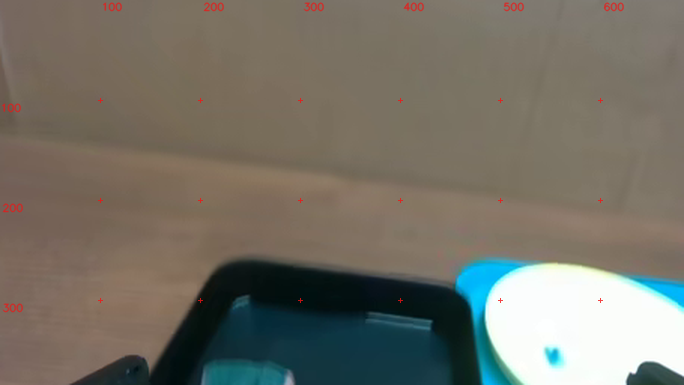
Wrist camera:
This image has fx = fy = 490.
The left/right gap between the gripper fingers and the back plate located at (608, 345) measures 17 centimetres right.
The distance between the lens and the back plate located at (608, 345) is 39 centimetres.
